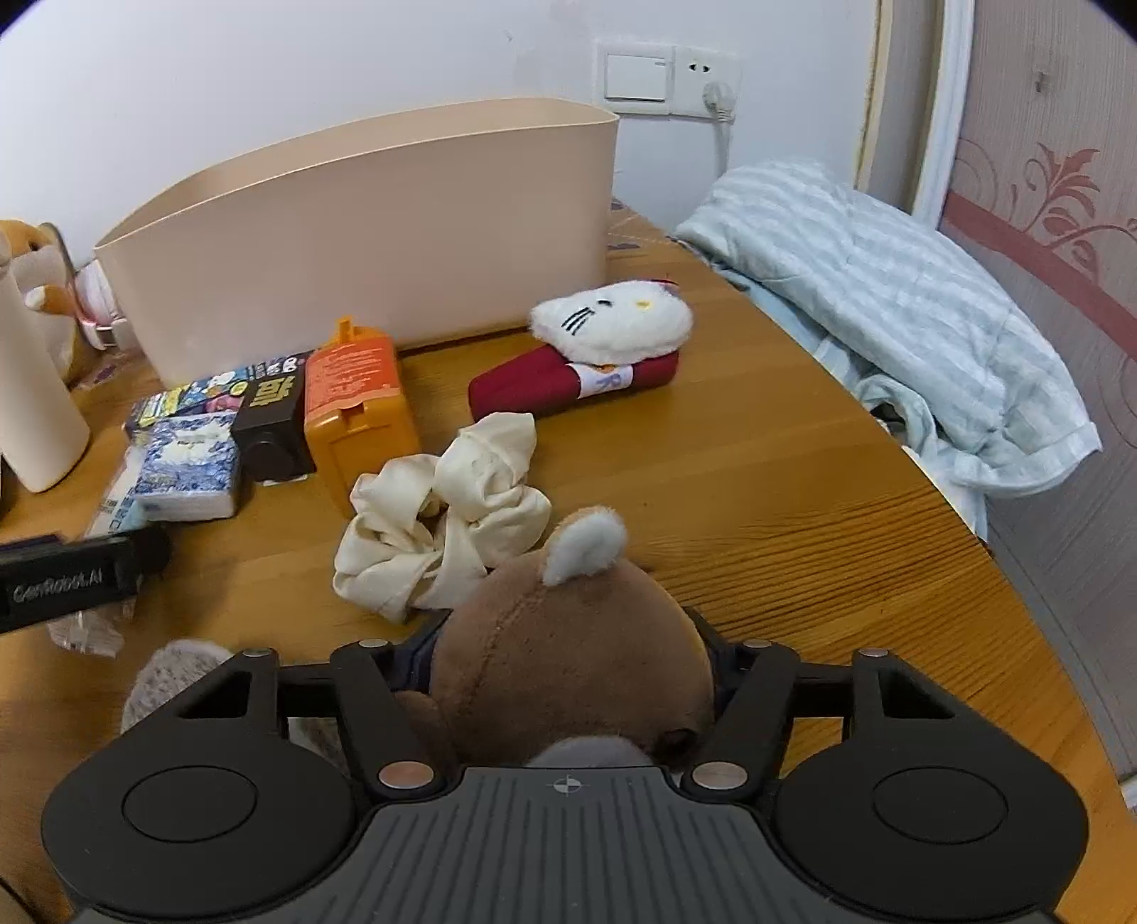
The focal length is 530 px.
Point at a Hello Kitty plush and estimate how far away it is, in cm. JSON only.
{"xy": [610, 338], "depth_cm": 21.3}
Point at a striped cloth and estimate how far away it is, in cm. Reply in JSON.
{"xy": [929, 338], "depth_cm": 29.1}
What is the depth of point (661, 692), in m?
0.084
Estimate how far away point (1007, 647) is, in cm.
14.7
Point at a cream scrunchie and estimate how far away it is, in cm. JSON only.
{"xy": [392, 566], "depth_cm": 15.6}
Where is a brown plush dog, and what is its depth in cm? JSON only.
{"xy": [566, 643], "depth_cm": 8.5}
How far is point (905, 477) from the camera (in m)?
0.210
